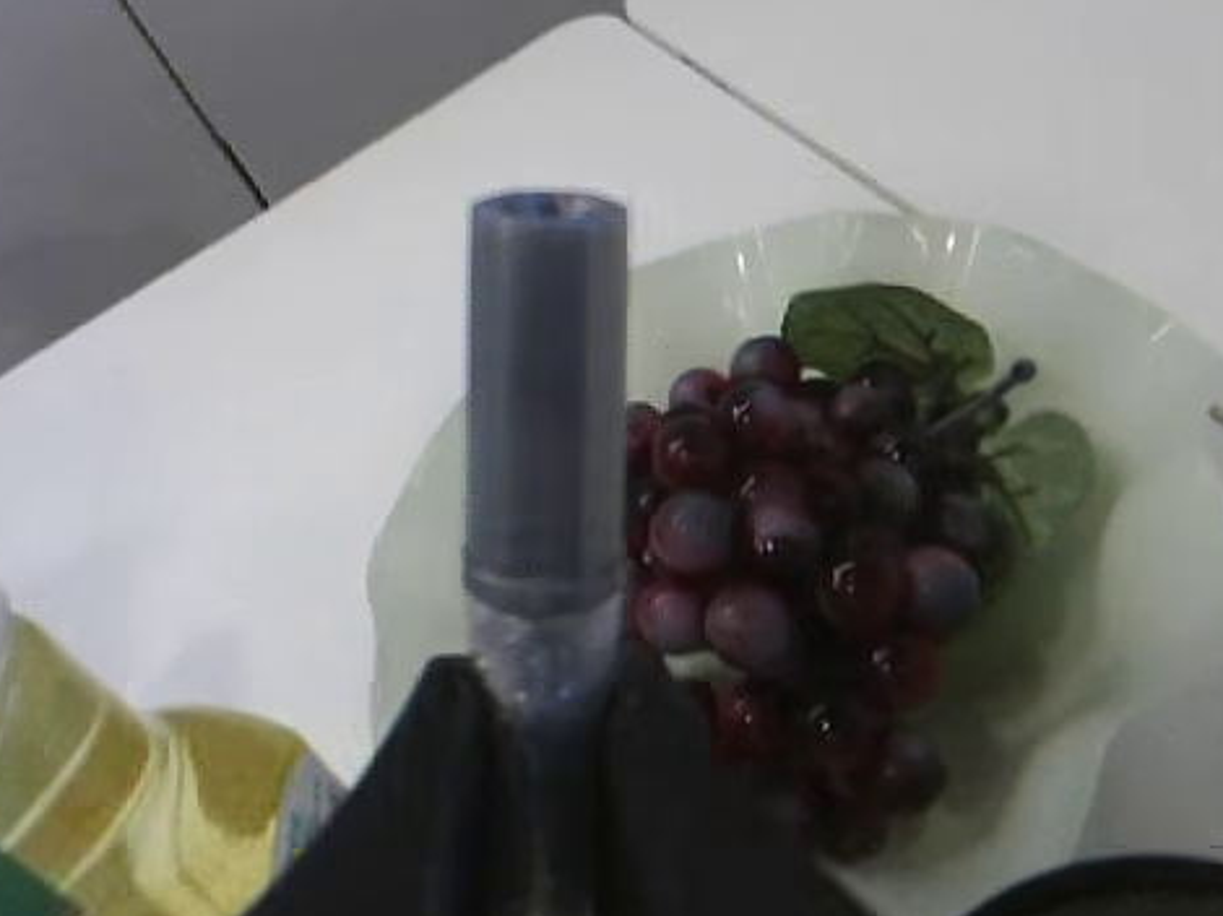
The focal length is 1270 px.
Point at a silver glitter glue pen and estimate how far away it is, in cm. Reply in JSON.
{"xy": [547, 251], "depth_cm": 9.3}
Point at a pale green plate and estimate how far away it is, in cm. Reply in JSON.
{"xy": [1125, 615], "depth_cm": 29.9}
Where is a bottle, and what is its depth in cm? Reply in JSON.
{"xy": [84, 836], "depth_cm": 19.2}
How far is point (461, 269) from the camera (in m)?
0.550
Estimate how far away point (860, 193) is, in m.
0.484
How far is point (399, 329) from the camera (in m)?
0.537
